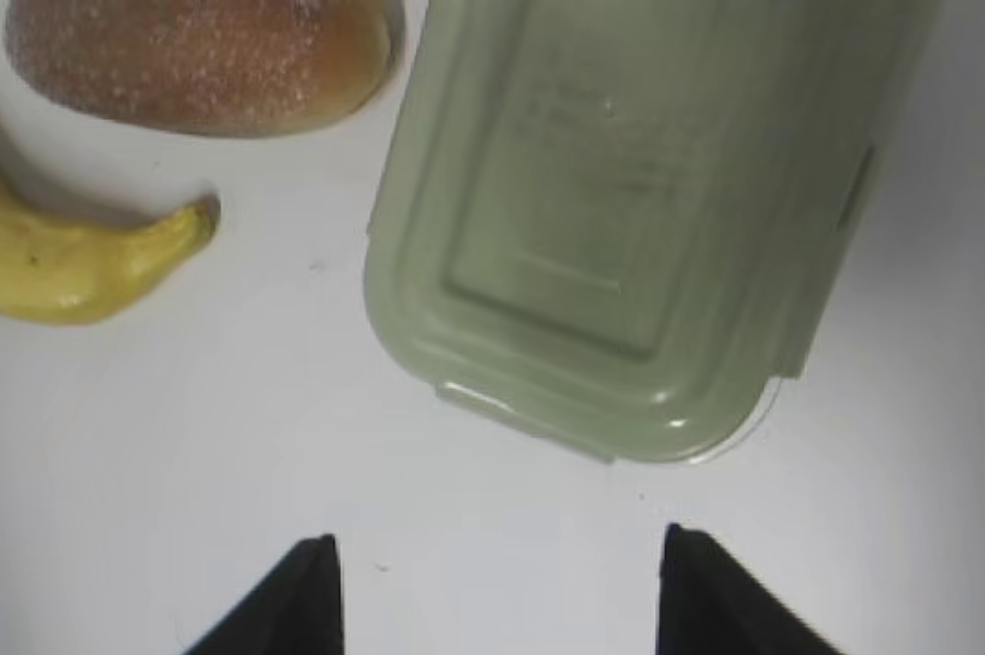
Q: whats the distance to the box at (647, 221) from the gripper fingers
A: Roughly 11.1 centimetres.
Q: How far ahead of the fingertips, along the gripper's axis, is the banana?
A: Roughly 19.3 centimetres.
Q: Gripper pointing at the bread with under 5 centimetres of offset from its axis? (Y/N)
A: N.
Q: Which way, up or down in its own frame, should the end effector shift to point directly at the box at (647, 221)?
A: Up.
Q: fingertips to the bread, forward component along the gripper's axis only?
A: Roughly 16.0 centimetres.
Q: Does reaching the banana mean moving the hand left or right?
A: Left.
